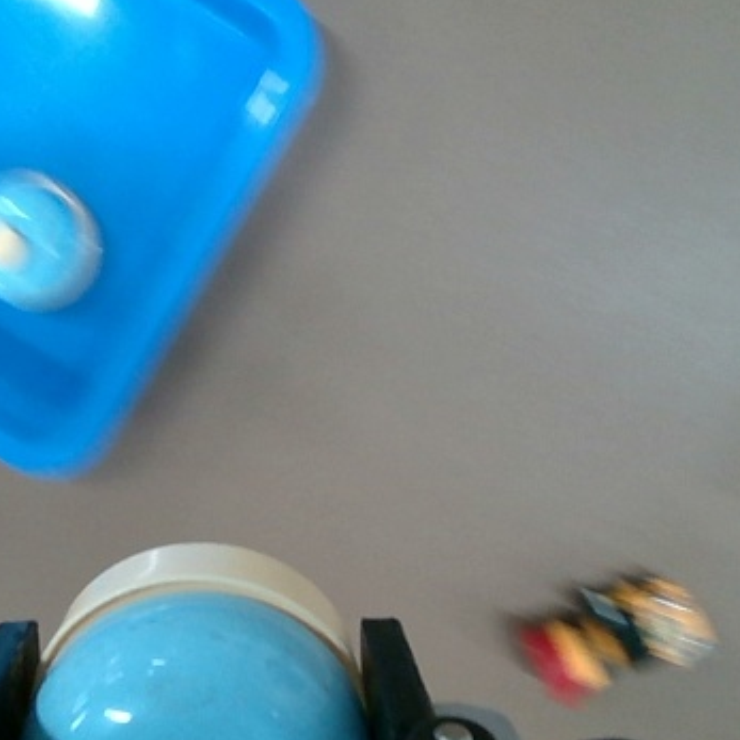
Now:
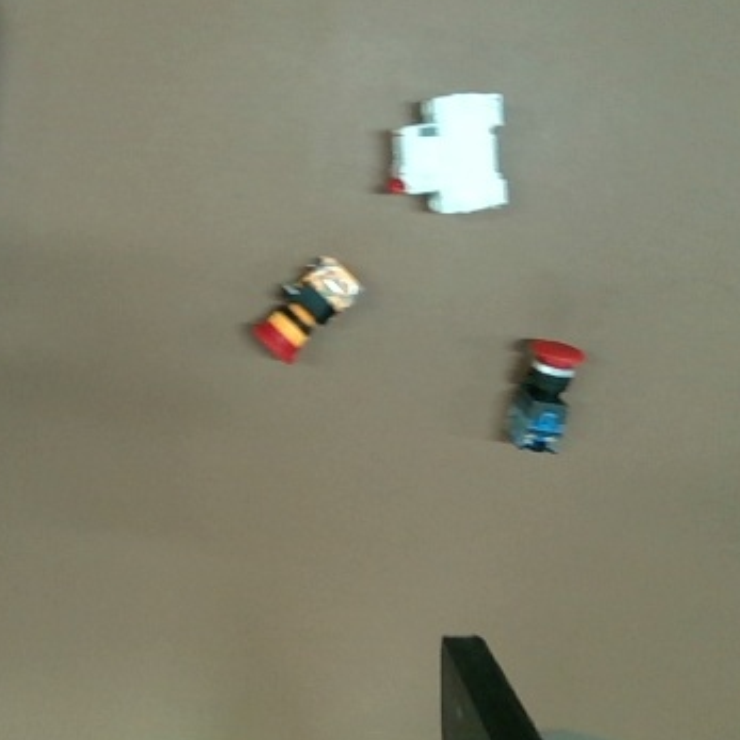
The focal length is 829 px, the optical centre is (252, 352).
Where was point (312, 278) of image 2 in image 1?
[634, 604]
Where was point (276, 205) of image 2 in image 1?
[622, 481]
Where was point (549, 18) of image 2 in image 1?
out of view
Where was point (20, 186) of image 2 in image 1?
[287, 328]
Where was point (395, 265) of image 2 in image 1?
out of view
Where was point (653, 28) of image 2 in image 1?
out of view
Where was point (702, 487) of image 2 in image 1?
out of view
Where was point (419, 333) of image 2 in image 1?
out of view
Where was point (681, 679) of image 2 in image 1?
out of view
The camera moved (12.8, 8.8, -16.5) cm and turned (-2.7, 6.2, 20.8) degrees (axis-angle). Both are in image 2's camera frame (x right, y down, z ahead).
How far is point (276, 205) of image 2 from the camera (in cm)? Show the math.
Same point in image 1: (622, 481)
Lens distortion: small
With the camera's turn undone = (622, 481) rotated by (2.7, -6.2, -20.8) degrees = (533, 320)
Parallax in x = 533 − 276 = 257 px
Pixels from centre = 533 − 252 = 281 px
Depth = (focal length × move right − pixels from centre × move ahead) / parallax = (829 × 12.8 − 281 × (-16.5)) / 257 = (10611.2 − (-4636.5)) / 257 = 15247.7 / 257 = 59.3 cm
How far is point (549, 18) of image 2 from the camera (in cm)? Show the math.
Same point in image 1: out of view, so can't triangulate
Estimated depth ≈ 56.4 cm
